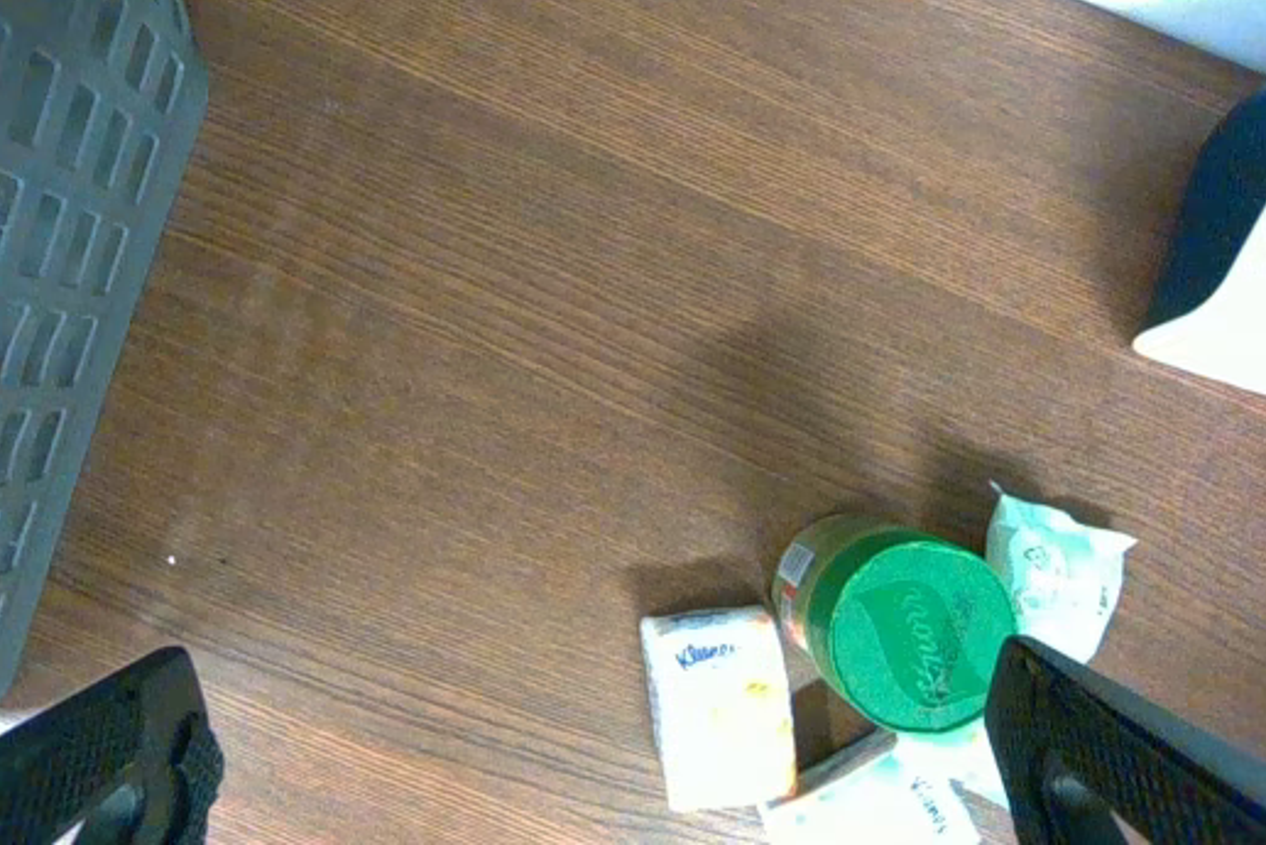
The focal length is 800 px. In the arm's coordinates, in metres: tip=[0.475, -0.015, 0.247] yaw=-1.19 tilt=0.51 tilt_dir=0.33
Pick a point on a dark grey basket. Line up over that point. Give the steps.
Dark grey basket: at (15, 84)
Spot straight below the gripper: (584, 516)
Offset right in the image ~ -0.164 m
Offset up in the image ~ 0.133 m
Image right, in the arm's axes = (cos(yaw), sin(yaw)) = (cos(-1.19), sin(-1.19)) = (0.372, -0.928)
Image up, in the arm's axes = (-sin(yaw), cos(yaw)) = (0.928, 0.372)
Move = offset right * image right + offset up * image up = -0.164 * (0.372, -0.928) + 0.133 * (0.928, 0.372) = (0.062, 0.202) m
New position = tip + move = (0.475, -0.015) + (0.062, 0.202) = (0.537, 0.187) m
Length of the move = sqrt(0.062**2 + 0.202**2) = 0.211 m
Lined up already (within 0.02 m)? 0.211 >= 0.02, so no
